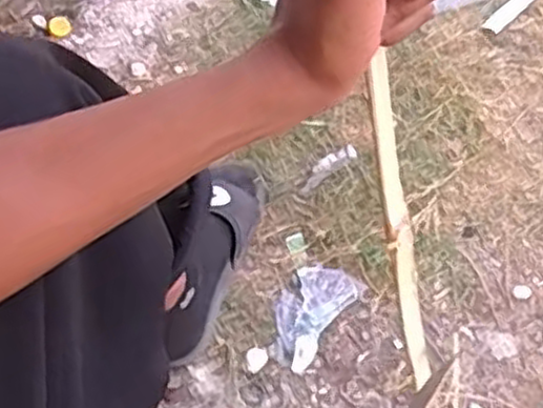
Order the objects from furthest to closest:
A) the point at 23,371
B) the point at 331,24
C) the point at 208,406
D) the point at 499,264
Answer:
the point at 499,264
the point at 208,406
the point at 23,371
the point at 331,24

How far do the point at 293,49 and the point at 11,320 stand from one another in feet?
0.590

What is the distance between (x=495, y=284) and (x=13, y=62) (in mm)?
619

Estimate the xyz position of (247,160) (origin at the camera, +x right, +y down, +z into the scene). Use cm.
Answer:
(-3.0, -5.4, 95.1)

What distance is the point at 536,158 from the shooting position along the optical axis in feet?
3.085

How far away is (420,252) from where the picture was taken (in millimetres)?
849

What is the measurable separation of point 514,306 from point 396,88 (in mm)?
313

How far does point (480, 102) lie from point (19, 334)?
0.759 metres

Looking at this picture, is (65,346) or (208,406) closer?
(65,346)

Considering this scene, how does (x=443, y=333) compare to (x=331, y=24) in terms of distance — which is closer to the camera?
(x=331, y=24)

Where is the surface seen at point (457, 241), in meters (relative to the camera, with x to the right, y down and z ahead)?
(0.207, 0.041, 0.870)

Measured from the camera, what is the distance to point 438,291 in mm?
838

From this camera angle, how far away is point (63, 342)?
0.368 meters

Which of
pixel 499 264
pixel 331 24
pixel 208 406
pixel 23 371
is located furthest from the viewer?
pixel 499 264

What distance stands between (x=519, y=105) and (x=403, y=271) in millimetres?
513

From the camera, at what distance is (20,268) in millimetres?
323

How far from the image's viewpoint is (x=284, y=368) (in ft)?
2.621

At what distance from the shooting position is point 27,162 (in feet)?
1.032

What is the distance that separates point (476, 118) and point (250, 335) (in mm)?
400

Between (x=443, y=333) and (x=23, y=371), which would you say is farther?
(x=443, y=333)

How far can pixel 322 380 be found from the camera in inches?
31.25

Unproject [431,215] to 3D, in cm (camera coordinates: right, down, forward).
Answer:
(17.9, 1.1, 87.3)

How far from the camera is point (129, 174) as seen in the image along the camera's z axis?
32.4 cm
